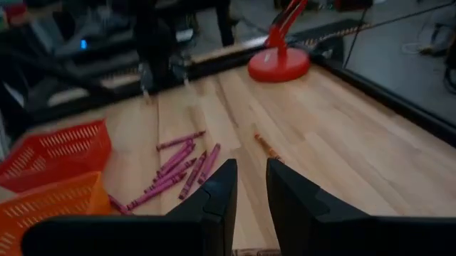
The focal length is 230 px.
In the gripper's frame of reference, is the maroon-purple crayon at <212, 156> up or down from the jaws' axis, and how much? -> It's 112 millimeters down in the gripper's frame.
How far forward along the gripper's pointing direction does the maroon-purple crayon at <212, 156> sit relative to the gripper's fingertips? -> Something like 228 millimeters.
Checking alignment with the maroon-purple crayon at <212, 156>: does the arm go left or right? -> left
